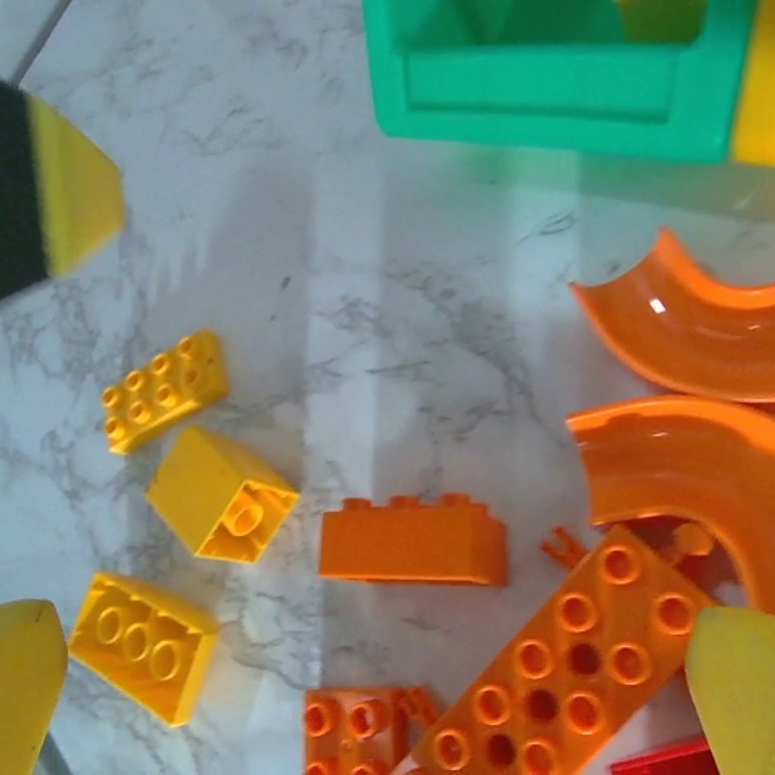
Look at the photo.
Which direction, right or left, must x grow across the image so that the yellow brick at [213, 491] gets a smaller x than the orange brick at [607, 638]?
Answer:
right
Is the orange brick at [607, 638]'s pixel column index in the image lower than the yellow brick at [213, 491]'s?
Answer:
no
